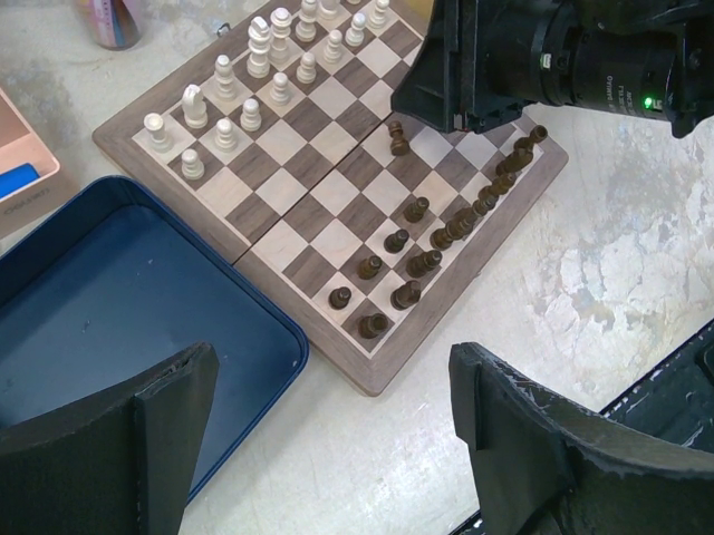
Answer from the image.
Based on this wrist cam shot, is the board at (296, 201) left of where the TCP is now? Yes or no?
Yes
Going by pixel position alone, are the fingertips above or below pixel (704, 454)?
Above
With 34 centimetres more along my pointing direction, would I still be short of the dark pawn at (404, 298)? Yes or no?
No
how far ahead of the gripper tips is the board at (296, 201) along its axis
20.9 centimetres
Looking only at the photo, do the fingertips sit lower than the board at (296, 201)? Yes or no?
Yes
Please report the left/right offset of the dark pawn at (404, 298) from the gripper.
3.7 centimetres right
